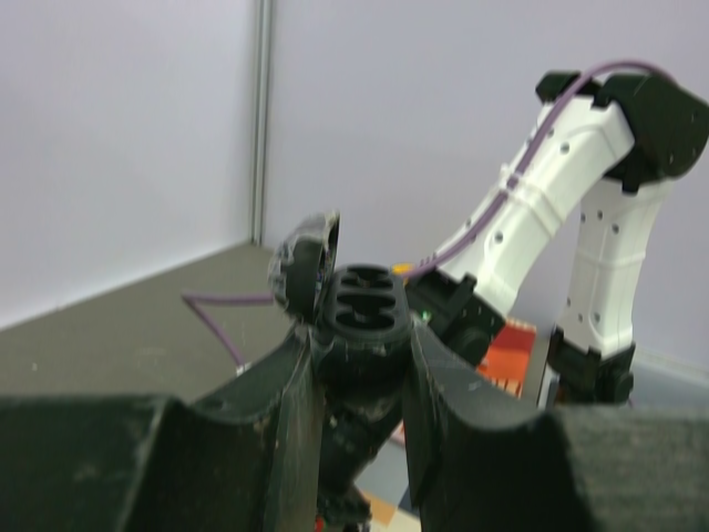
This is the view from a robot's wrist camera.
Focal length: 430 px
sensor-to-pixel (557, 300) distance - 82.6 centimetres
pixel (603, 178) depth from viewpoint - 39.9 centimetres
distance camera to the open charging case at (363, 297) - 13.1 centimetres
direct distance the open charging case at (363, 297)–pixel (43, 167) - 70.9 centimetres
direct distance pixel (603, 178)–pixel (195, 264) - 76.7 centimetres
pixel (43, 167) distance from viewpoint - 63.7 centimetres
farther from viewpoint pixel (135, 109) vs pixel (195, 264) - pixel (195, 264)
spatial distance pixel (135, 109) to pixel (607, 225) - 74.3 centimetres
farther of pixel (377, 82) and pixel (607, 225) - pixel (377, 82)
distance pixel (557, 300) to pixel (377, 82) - 55.5 centimetres
